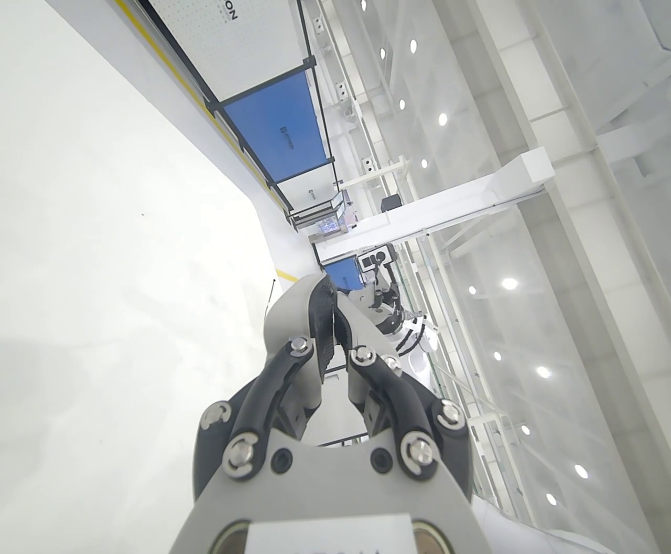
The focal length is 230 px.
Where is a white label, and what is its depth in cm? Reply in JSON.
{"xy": [376, 533], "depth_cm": 4.7}
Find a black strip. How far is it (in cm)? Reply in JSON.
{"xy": [308, 62], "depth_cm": 171.5}
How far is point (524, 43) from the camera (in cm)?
244.8
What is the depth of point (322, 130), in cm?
241.3
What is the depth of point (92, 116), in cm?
24.5
